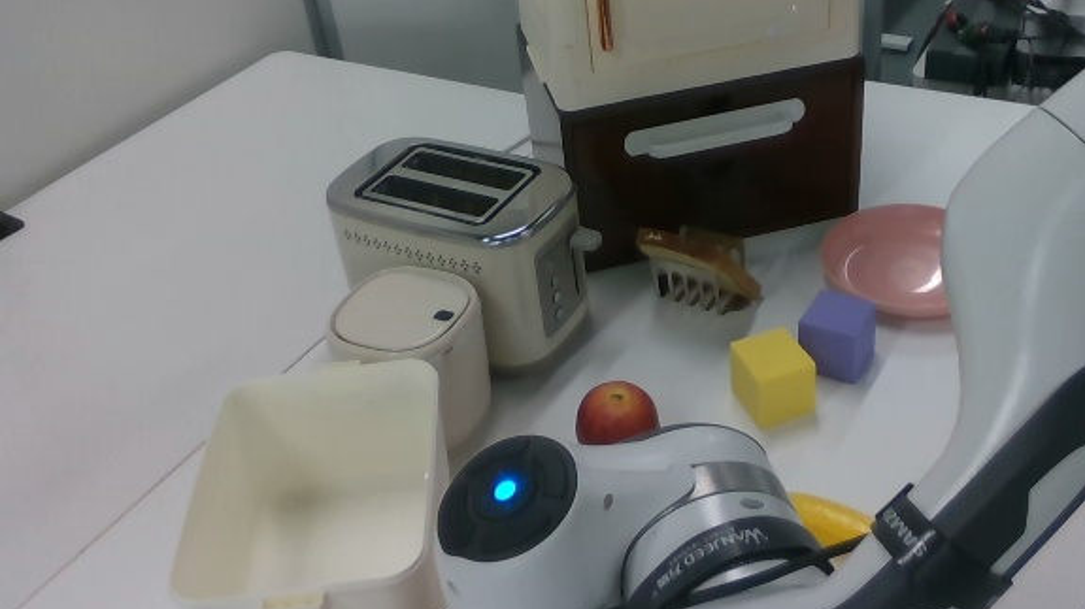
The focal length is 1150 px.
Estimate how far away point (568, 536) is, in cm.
50.8
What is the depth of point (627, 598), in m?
0.557
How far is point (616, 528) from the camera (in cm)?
53.4
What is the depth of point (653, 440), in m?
0.574
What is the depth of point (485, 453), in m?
0.550
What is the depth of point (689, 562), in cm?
51.9
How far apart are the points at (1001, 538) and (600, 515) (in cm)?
17.2
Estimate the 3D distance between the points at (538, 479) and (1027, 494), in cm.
21.0
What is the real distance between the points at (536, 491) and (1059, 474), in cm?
22.3
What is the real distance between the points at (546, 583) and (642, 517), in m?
0.057
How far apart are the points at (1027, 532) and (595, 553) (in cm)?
18.7
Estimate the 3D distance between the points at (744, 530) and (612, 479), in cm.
6.4
